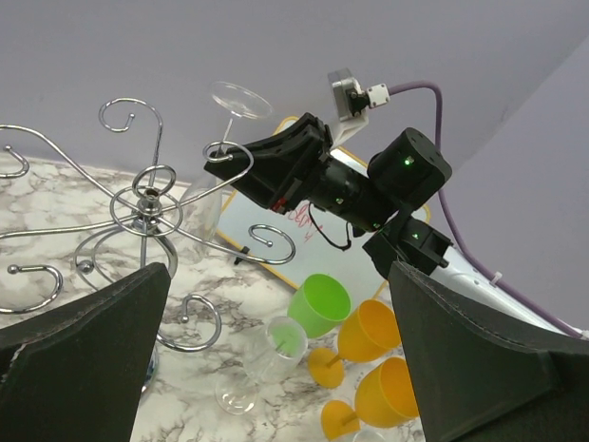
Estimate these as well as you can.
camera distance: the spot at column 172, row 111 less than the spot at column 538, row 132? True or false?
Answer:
true
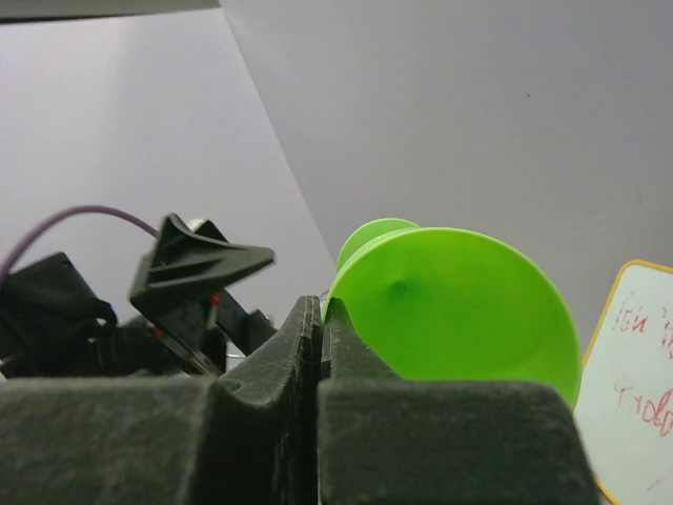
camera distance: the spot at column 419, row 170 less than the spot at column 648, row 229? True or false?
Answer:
false
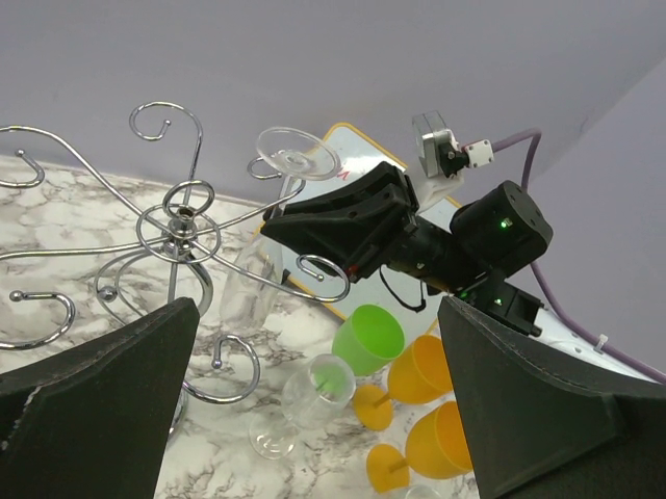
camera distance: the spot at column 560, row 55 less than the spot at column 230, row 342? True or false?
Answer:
false
